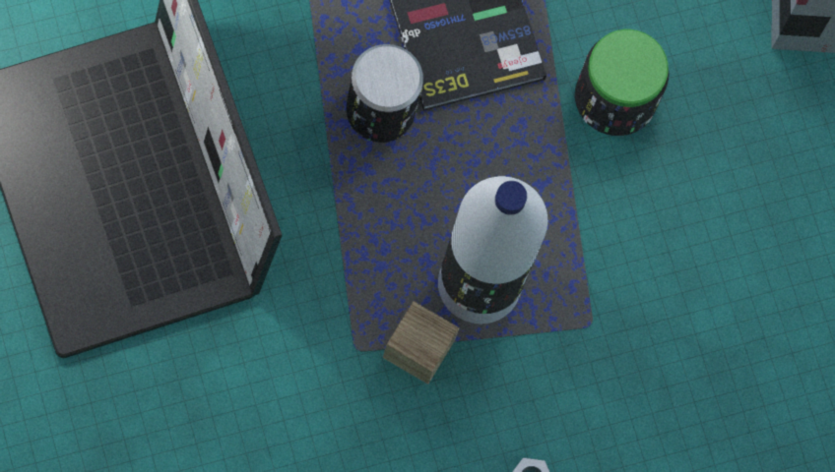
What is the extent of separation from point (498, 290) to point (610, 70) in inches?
10.95

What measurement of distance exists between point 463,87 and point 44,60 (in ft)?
1.459

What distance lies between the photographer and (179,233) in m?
3.262

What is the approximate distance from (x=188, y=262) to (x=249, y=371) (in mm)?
131

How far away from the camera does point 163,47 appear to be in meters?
3.321

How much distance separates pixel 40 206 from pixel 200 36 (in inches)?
10.85

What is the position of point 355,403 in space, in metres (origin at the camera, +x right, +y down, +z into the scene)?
(-0.064, 0.174, 3.238)

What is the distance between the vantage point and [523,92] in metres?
3.350

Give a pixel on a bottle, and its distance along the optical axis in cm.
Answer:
(491,249), 304.0 cm

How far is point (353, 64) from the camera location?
3344 mm

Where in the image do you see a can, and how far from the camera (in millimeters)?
(384, 92), 3221 millimeters

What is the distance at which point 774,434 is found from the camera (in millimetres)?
3265

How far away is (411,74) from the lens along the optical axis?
3229mm

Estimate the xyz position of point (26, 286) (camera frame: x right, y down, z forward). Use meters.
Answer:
(-0.407, 0.053, 3.246)

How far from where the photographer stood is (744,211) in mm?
3333

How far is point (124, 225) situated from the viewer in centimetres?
326.0
